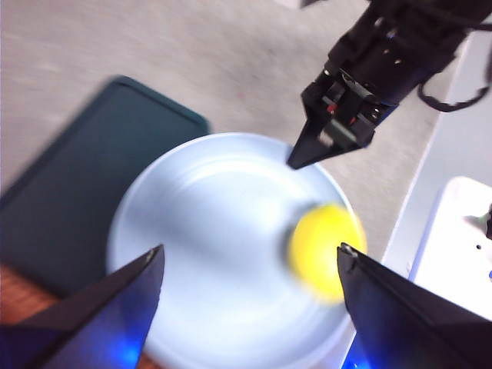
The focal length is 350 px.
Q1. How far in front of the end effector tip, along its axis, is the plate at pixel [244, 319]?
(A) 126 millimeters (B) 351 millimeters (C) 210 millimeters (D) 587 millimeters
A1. A

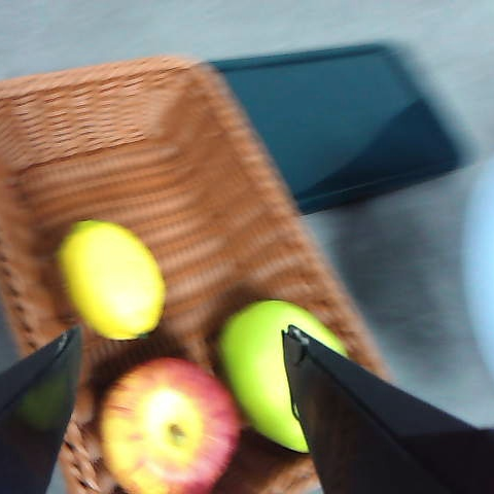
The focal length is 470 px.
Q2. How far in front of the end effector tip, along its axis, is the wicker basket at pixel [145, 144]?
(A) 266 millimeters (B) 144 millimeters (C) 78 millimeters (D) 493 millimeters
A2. A

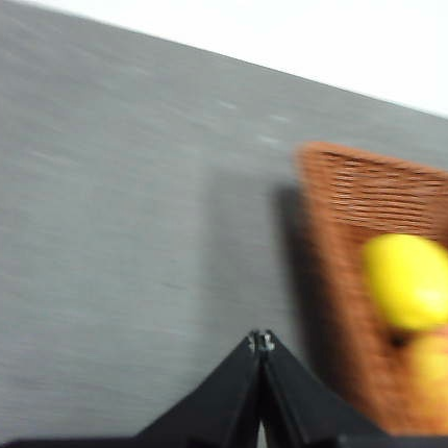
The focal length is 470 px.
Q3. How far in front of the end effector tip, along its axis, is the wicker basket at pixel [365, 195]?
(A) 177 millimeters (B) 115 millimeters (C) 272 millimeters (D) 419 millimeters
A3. C

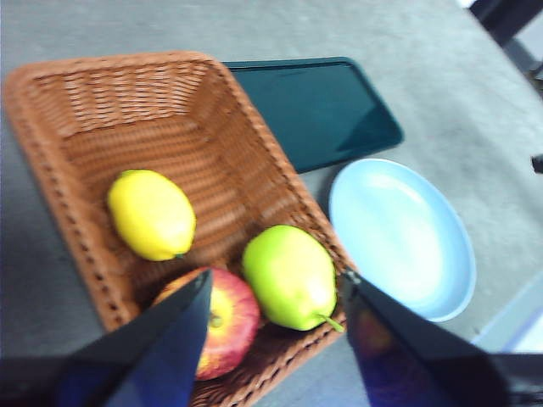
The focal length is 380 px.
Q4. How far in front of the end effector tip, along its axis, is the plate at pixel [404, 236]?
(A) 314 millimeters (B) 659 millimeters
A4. A

